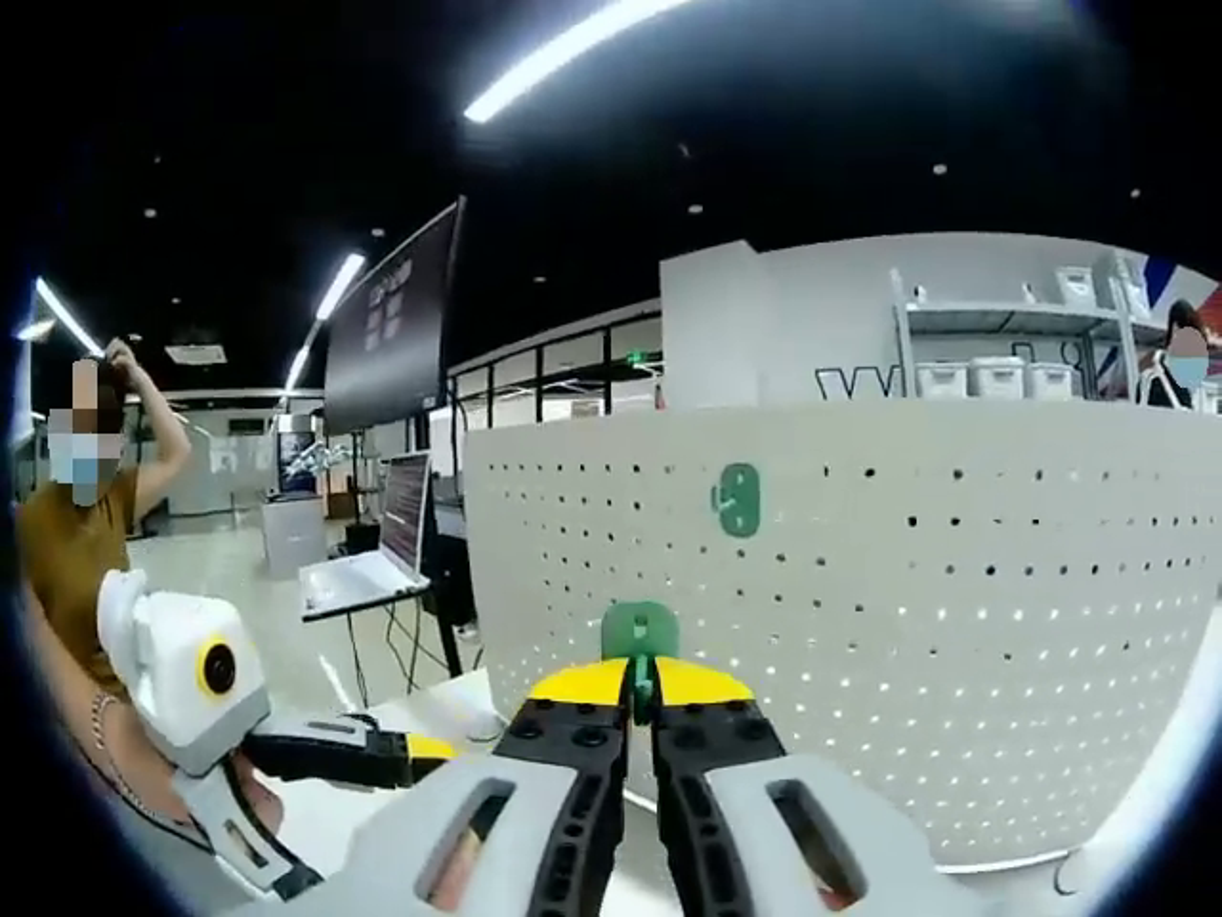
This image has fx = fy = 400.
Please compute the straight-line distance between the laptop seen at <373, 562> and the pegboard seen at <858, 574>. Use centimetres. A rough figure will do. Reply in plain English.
distance from the laptop seen at <373, 562> to the pegboard seen at <858, 574> is roughly 93 cm
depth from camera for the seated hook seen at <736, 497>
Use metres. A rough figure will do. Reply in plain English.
In camera coordinates, the seated hook seen at <736, 497> has a depth of 0.24 m.
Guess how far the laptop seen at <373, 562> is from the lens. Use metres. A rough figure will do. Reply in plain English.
The distance between the lens and the laptop seen at <373, 562> is 0.77 m.
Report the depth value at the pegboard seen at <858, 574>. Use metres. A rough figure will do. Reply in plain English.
The range from the camera to the pegboard seen at <858, 574> is 0.20 m.
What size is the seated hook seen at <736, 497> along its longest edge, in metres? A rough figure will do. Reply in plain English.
The overall length of the seated hook seen at <736, 497> works out to 0.05 m.
